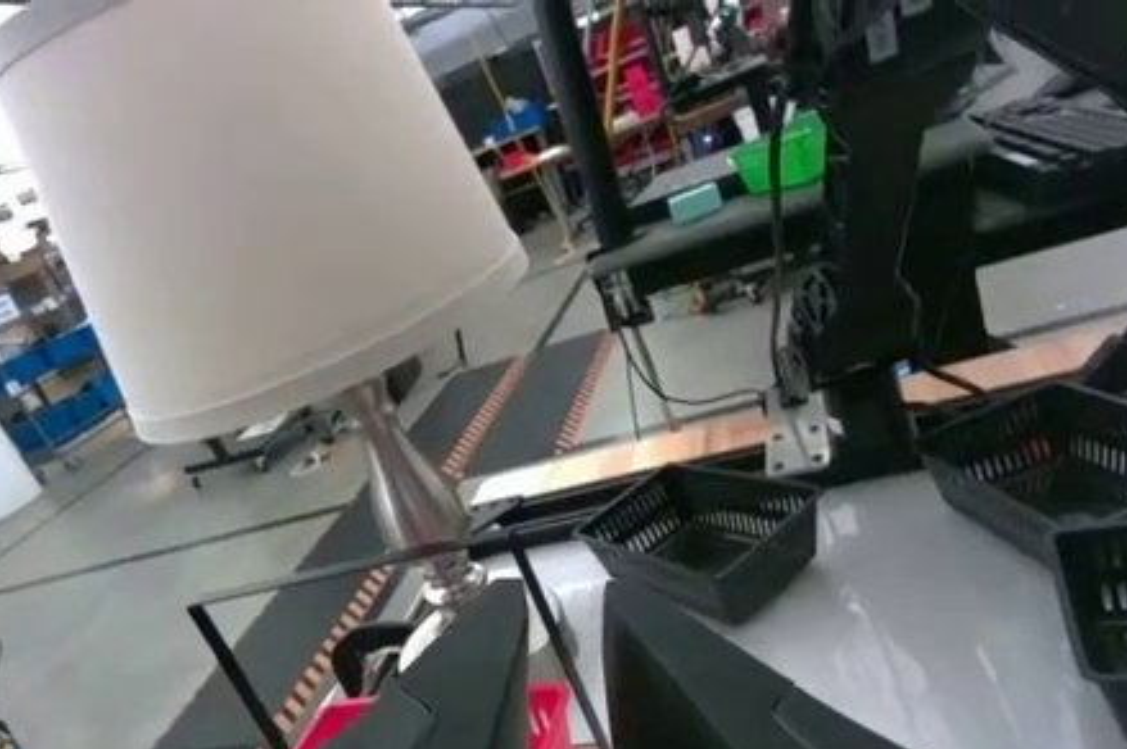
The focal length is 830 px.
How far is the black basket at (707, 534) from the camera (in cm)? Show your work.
Real size ≈ 16.9 cm
Opposite edges: (585, 523), (811, 560)
Apparent size = √((811 − 585)² + (560 − 523)²) = 229 px
Distance = focal length × real size ÷ apparent size = 830 × 16.9 ÷ 229 = 61.3 cm
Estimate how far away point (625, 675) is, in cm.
9.1
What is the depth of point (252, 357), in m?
0.391
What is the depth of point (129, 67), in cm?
35.5
